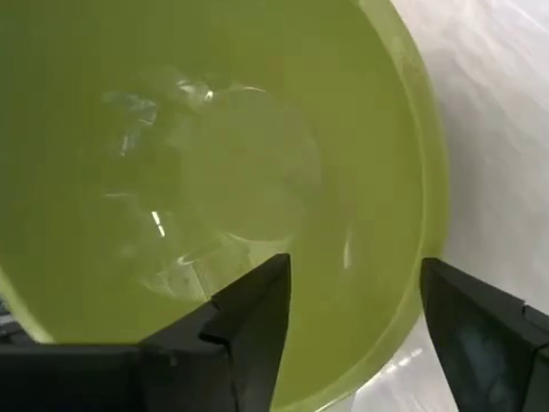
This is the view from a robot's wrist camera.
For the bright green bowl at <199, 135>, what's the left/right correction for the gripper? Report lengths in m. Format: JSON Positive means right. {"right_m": -0.066}
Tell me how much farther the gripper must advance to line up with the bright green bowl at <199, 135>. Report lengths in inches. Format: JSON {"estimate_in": 2.9}
